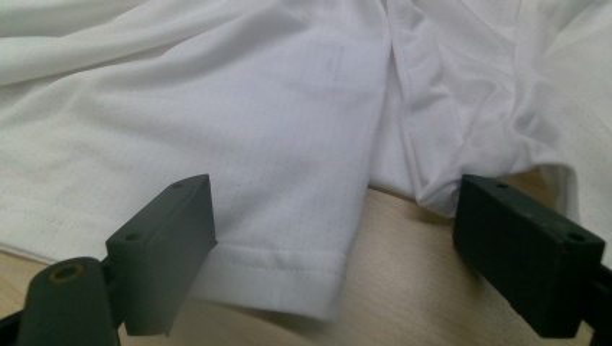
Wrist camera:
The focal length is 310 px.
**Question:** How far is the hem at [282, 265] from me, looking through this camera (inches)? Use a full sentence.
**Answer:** Measured from the camera, the hem at [282, 265] is 3.5 in away.

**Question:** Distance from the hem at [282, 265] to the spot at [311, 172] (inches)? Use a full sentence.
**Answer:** The direct distance between the spot at [311, 172] and the hem at [282, 265] works out to 1.2 in.

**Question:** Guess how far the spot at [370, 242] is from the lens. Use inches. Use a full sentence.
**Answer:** As far as I can tell, the spot at [370, 242] is 3.8 in from the camera.

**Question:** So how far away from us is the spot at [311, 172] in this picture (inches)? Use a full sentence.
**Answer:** From the viewpoint of this photo, the spot at [311, 172] is 4.0 in away.

